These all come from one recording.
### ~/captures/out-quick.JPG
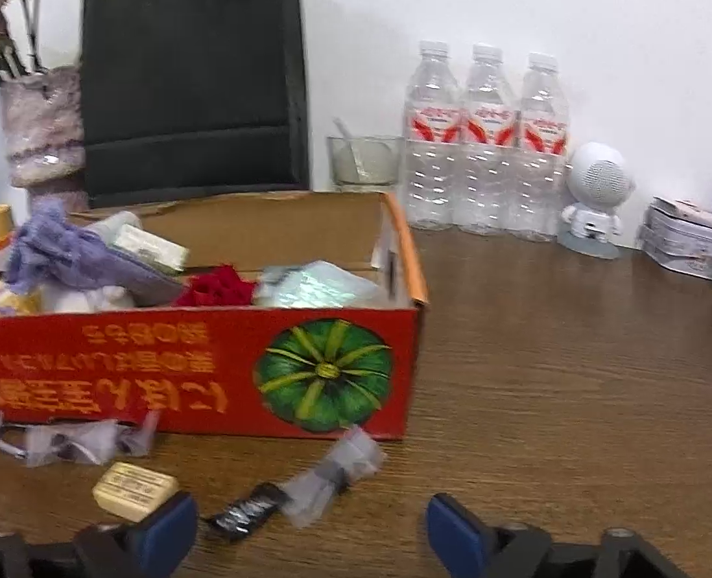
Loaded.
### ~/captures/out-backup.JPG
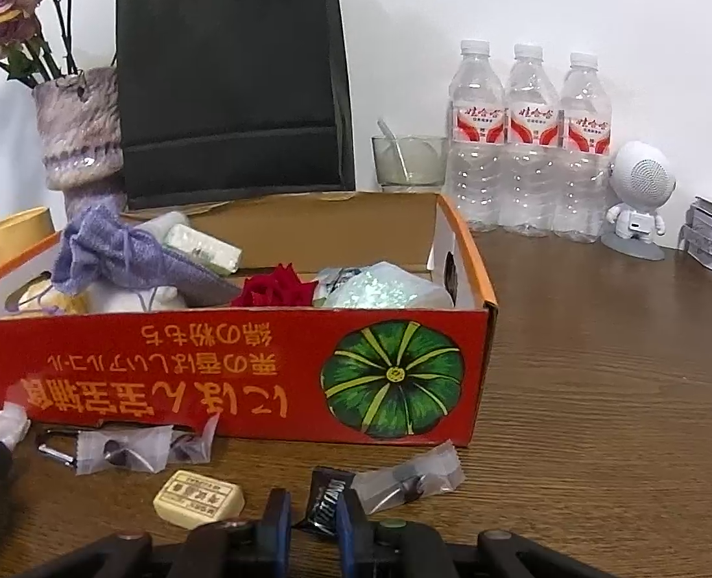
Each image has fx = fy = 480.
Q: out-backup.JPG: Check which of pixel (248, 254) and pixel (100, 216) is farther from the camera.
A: pixel (248, 254)
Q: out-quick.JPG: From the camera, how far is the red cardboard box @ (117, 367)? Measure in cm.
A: 20.1 centimeters
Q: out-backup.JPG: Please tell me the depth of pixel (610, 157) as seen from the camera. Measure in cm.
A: 49.5 centimeters
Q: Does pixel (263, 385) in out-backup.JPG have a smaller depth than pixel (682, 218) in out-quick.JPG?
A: yes
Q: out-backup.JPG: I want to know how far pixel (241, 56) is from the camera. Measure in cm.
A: 45.4 centimeters
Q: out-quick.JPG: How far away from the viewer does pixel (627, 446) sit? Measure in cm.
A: 21.9 centimeters
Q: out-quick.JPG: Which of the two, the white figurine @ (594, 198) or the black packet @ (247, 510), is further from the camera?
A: the white figurine
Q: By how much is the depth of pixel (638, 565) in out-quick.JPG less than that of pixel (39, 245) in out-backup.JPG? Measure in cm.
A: 27.0 centimeters
